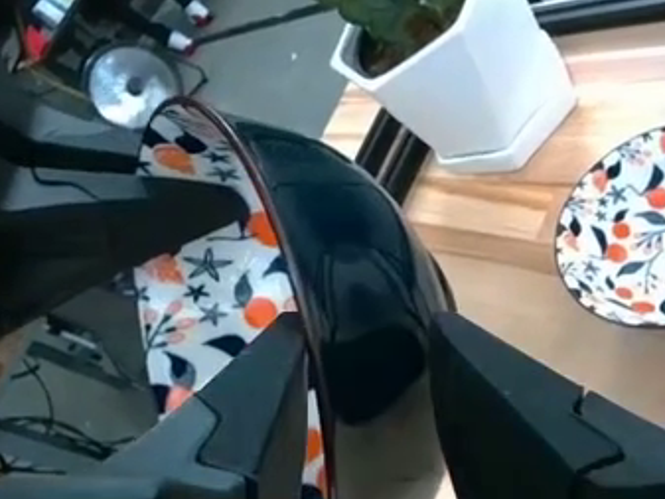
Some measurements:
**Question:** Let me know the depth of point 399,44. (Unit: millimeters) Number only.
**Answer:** 448

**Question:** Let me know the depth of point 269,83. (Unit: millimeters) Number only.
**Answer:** 3018

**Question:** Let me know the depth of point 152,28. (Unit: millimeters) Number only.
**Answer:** 4033

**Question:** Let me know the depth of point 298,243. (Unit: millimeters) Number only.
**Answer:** 106

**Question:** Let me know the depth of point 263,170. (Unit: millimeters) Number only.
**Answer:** 114

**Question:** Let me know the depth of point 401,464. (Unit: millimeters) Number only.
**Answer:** 111

